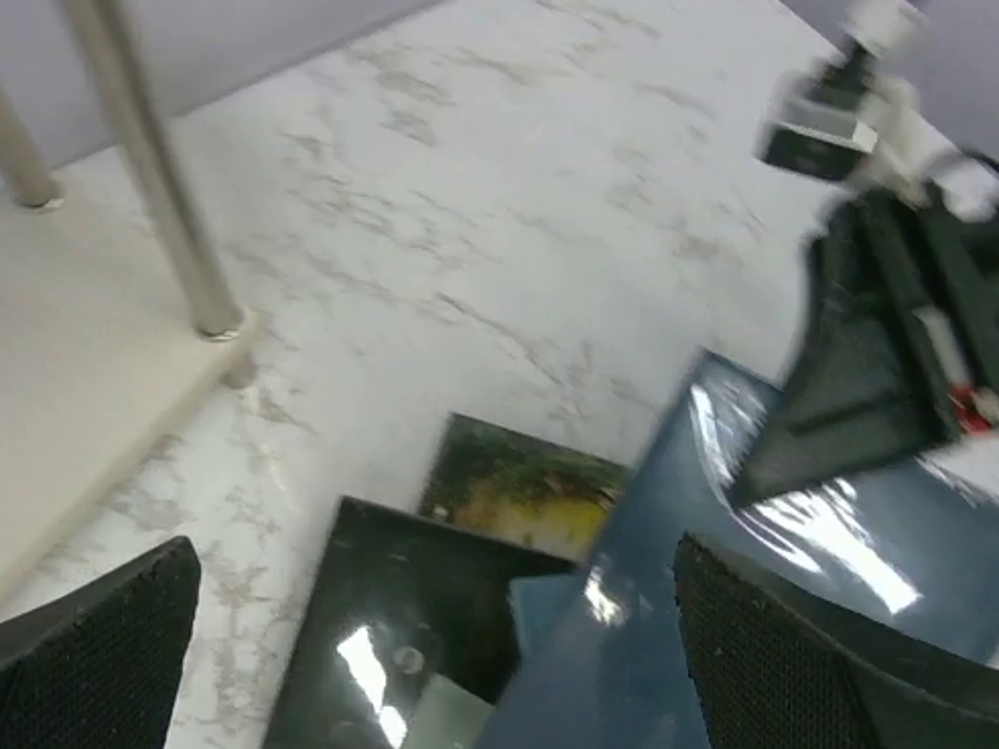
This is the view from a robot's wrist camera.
(1) Suppose a bug flipped the camera feed horizontally. Would the black book at (390, 644) then show up to the left or right of the navy book at (634, 664)?
A: right
B: left
Solution: A
(2) To start with the rightmost of the two items in the image, which should the arm pick up, the navy book at (634, 664) or the black book at (390, 644)?
A: the black book
B: the navy book
Solution: B
